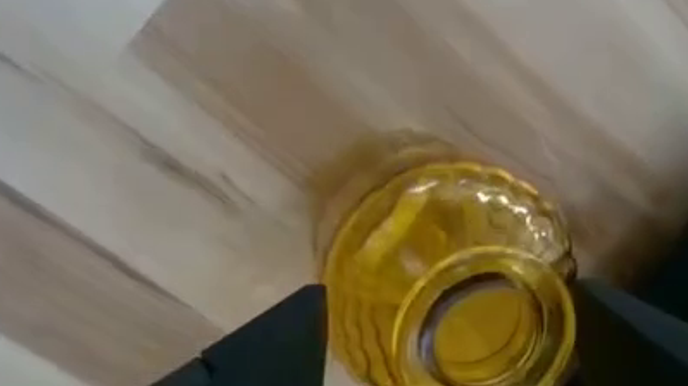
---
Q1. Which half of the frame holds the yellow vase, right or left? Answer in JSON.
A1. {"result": "right"}

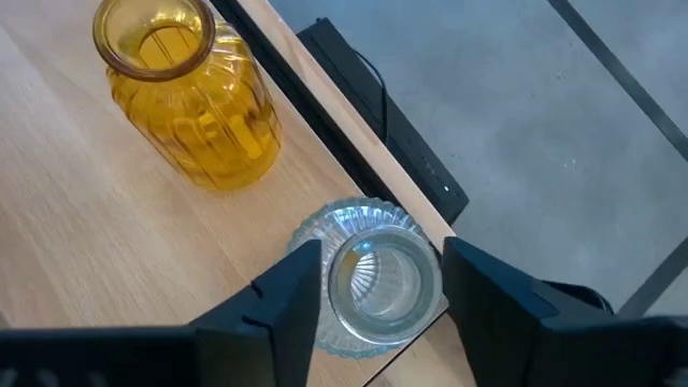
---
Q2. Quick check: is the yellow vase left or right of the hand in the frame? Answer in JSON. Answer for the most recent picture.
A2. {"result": "left"}

